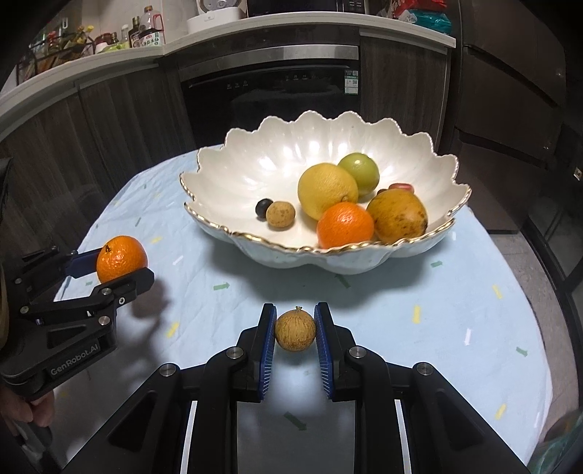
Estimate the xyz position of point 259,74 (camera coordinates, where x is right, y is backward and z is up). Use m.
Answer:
(-0.110, -0.535, 0.549)

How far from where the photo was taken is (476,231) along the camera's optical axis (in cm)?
19.1

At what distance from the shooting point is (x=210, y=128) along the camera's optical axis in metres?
0.673

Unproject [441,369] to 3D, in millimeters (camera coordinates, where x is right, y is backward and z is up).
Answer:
(102, -115, -82)

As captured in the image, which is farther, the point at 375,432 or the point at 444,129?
the point at 444,129

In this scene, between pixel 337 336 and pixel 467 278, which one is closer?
pixel 337 336

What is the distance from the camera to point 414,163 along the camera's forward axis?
23.4 cm

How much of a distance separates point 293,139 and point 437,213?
9.06 inches

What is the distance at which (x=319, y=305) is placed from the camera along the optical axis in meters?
0.116

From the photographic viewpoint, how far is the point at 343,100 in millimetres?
596

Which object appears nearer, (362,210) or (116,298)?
(116,298)

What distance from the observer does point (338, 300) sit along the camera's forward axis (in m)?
0.166

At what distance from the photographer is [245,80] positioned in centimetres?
55.1

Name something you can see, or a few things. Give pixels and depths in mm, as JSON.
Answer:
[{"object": "white scalloped bowl", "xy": [254, 160], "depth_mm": 283}, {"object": "mandarin", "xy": [121, 258], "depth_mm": 126}, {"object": "brownish mango", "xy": [396, 215], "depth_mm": 154}, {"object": "small tan fruit", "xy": [280, 214], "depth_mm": 201}, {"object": "round table", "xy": [455, 310], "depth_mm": 143}, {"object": "lemon", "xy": [327, 190], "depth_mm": 176}]

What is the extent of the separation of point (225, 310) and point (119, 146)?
0.539 metres

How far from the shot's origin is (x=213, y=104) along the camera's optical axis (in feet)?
1.990

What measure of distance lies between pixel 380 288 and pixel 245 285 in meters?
0.110

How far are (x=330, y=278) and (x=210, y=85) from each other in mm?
741
